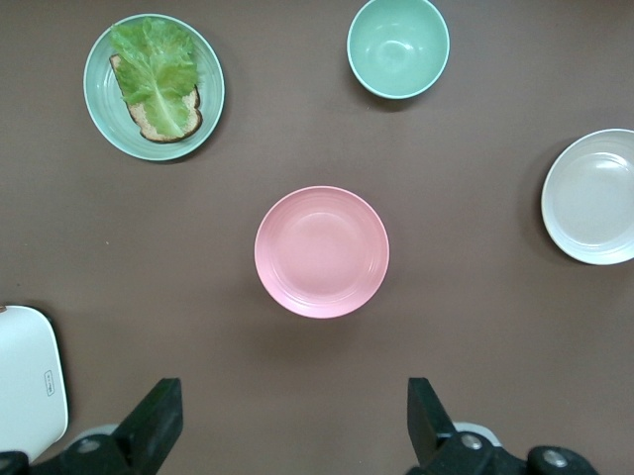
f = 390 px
Input: Which is closest to the camera between the spot at pixel (x=397, y=75) and the spot at pixel (x=136, y=425)?
Output: the spot at pixel (x=136, y=425)
Input: Roughly how far is the spot at pixel (x=577, y=197) from the spot at pixel (x=136, y=425) in the actual scene (metres)?
Output: 0.636 metres
Input: What distance is the spot at pixel (x=577, y=197) from the camera at (metres)?
Output: 0.563 metres
Input: Please report the distance between the lens and the spot at pixel (x=175, y=35). Answer in metres.
Output: 0.531 metres
Input: Work out how far the spot at pixel (x=55, y=317) is from the camera's viewpoint. Answer in metres.
Output: 0.607 metres
